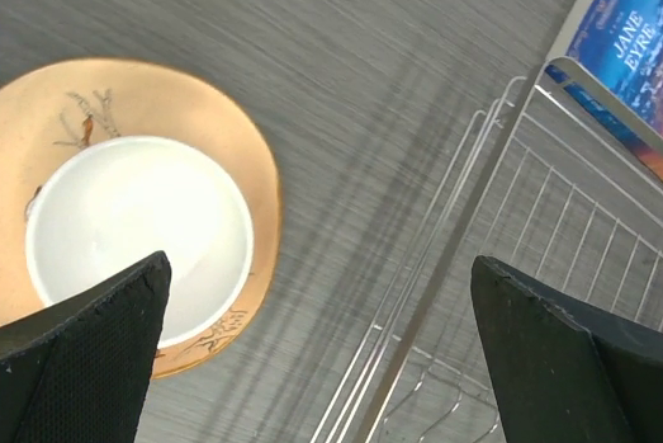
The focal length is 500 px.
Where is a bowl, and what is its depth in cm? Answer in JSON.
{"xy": [135, 197], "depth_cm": 31.2}
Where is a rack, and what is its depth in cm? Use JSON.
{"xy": [540, 193], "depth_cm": 44.6}
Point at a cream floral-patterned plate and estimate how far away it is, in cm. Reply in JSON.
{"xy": [70, 105], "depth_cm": 30.5}
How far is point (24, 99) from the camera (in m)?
0.29
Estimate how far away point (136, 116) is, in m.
0.32
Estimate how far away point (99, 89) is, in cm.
31.0
